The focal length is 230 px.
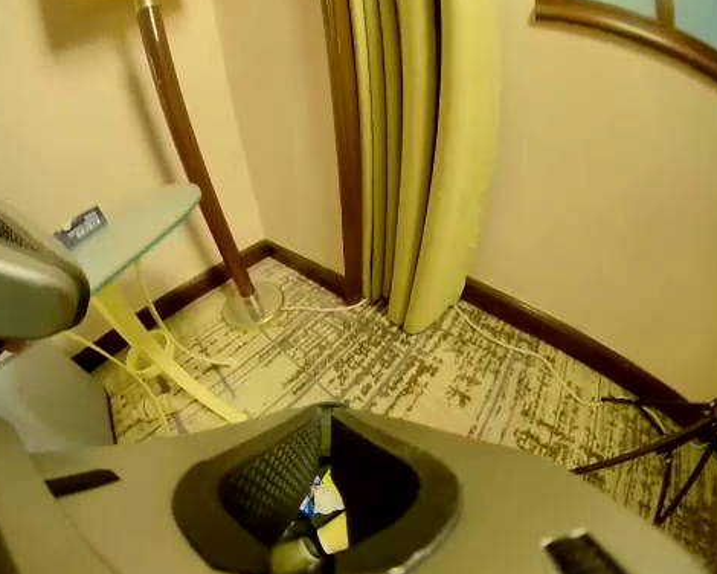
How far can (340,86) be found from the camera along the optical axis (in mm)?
438

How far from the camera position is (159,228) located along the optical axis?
210 mm

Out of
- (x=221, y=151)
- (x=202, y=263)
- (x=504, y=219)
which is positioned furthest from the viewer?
(x=202, y=263)

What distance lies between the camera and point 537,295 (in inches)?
27.63

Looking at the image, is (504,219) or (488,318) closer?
(504,219)

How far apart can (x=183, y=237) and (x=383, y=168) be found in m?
0.827

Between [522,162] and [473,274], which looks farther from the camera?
[473,274]

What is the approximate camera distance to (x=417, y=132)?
16.70 inches

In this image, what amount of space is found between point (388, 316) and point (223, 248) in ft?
2.079

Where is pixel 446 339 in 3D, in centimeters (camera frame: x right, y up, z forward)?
(30.1, -17.7, 76.4)

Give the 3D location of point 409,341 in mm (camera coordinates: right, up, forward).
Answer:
(173, -180, 763)

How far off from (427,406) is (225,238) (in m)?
0.814

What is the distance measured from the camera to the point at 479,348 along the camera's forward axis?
73.1 cm

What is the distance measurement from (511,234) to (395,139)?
1.491ft

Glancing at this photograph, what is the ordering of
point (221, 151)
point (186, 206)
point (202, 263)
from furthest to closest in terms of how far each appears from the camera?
1. point (202, 263)
2. point (221, 151)
3. point (186, 206)

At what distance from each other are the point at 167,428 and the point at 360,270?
827mm

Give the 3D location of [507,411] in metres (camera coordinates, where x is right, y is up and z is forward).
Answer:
(0.438, -0.351, 0.571)

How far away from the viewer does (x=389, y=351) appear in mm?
734

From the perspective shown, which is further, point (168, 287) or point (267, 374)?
point (168, 287)

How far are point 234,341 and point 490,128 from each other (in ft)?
3.288

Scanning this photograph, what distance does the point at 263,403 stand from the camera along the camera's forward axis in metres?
0.596

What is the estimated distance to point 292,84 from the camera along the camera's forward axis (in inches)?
20.22

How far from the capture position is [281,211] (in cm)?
90.4
